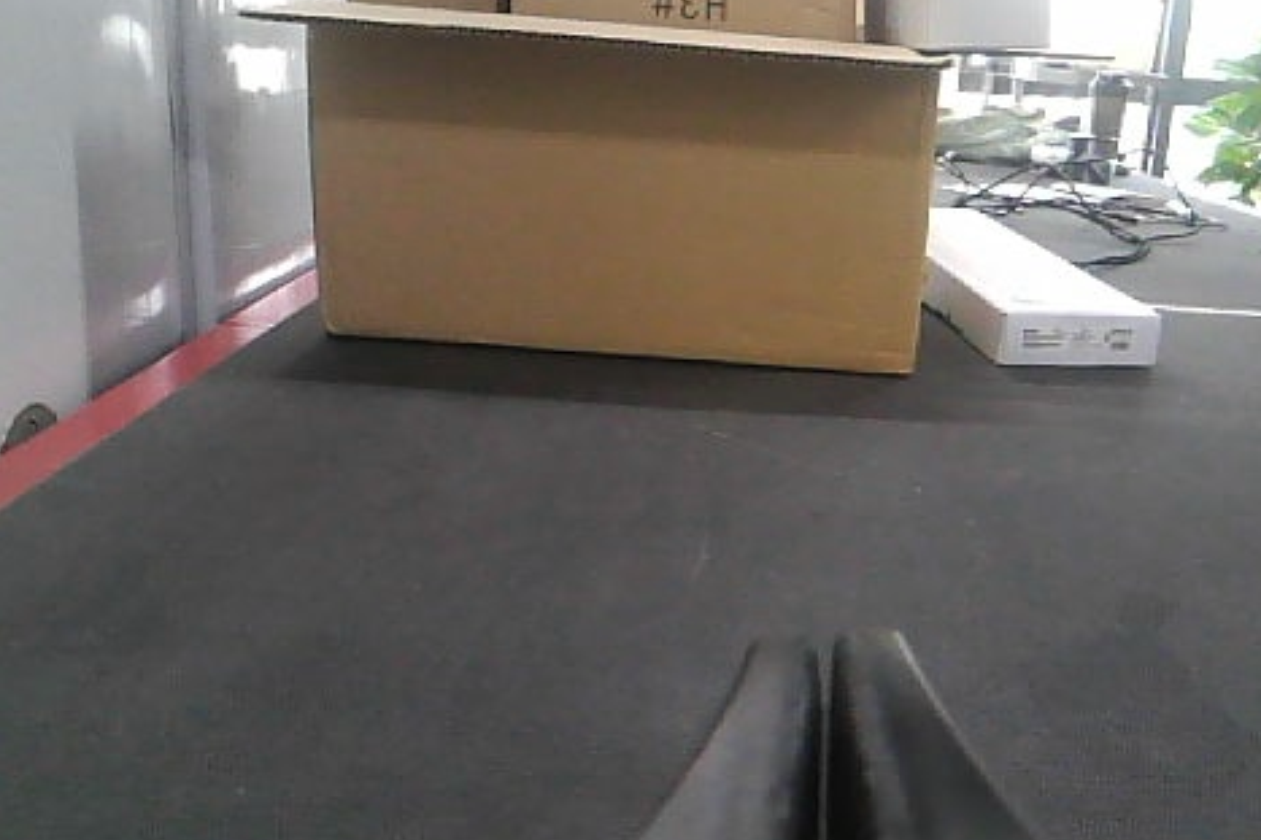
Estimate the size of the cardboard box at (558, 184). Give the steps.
True size ≈ 43.7 cm
Opposite edges: (311, 166), (928, 212)
Size in the image = sqrt((928 - 311)^2 + (212 - 166)^2) = 619 px
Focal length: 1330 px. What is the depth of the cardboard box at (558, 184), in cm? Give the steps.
Distance from the camera = focal length * true size / size in the image = 1330 * 43.7 / 619 = 93.9 cm
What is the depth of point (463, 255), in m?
0.971
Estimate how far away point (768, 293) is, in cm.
98.4
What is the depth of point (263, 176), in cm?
117.3
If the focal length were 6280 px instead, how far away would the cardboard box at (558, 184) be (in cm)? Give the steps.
Distance from the camera = focal length * true size / size in the image = 6280 * 43.7 / 619 = 443.4 cm
